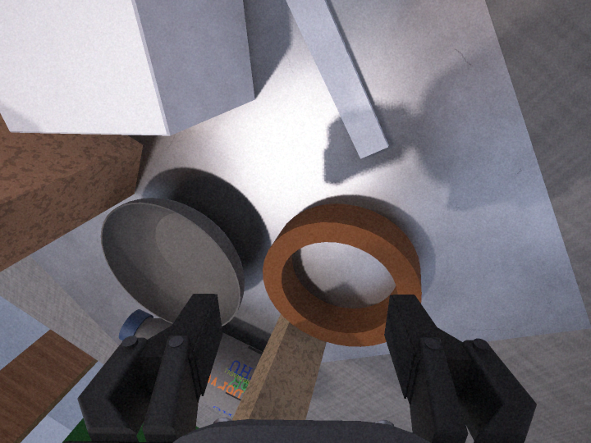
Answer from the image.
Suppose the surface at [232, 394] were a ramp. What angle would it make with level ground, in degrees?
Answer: 37 degrees
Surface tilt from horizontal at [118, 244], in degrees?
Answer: 65 degrees
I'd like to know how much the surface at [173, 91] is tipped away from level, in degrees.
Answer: 90 degrees
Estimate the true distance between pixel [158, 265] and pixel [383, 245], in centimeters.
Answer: 19.3 cm
